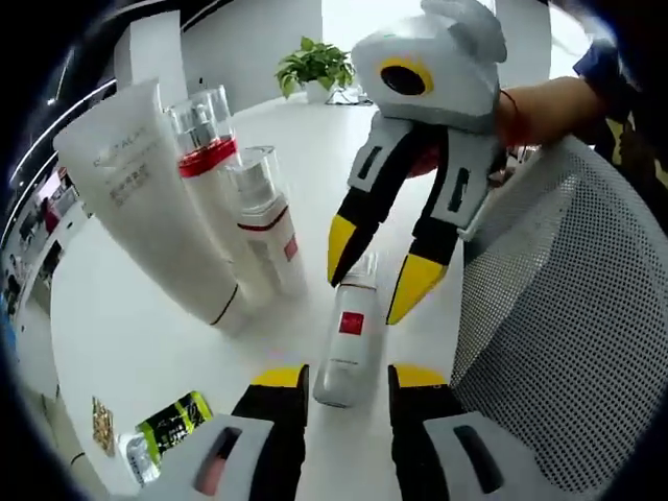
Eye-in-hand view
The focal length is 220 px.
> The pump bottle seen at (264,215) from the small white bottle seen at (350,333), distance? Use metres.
0.086m
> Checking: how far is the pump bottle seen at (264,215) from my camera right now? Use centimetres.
11.5cm
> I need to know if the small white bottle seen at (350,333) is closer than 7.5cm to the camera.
no
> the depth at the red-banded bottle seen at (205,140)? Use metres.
0.094m
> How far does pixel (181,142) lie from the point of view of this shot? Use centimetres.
8.5cm
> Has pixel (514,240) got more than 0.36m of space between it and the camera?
no
